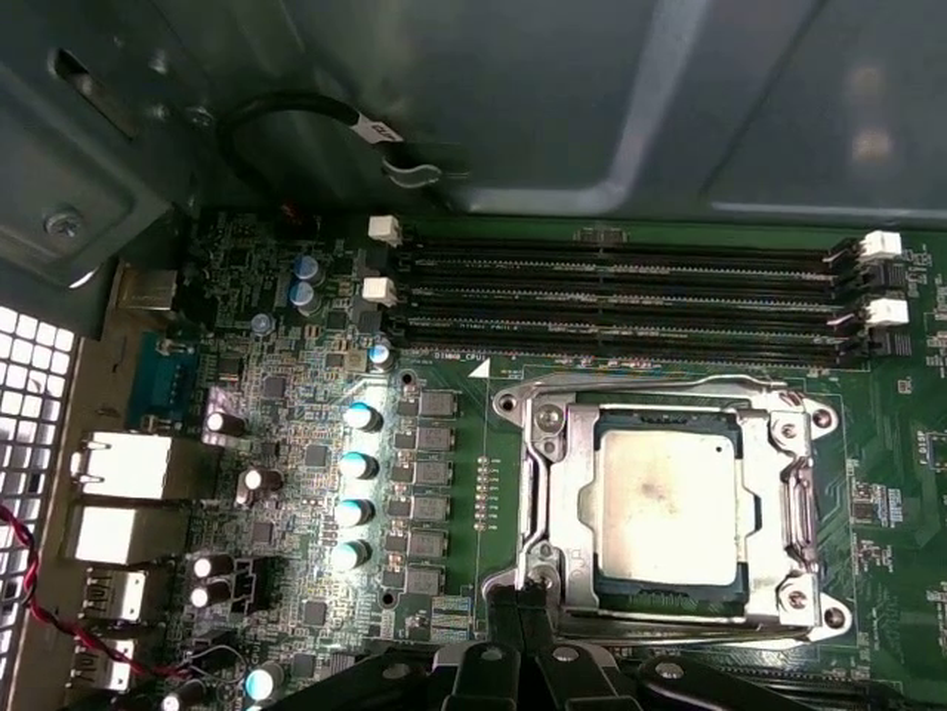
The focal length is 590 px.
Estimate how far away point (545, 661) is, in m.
0.103
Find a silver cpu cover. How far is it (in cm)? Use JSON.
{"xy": [666, 488], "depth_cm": 16.6}
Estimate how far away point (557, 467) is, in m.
0.171
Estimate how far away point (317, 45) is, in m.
0.131
